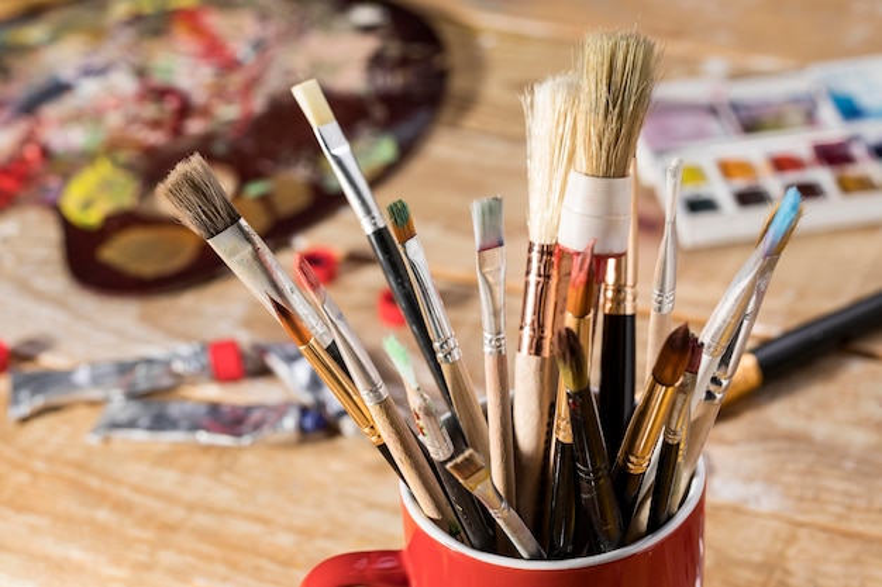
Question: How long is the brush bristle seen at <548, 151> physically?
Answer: Around 1.8 in.

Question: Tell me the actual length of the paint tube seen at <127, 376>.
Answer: Around 4.0 in.

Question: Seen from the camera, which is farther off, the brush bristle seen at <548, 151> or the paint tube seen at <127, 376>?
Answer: The paint tube.

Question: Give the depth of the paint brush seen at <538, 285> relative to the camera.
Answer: Around 18.7 in.

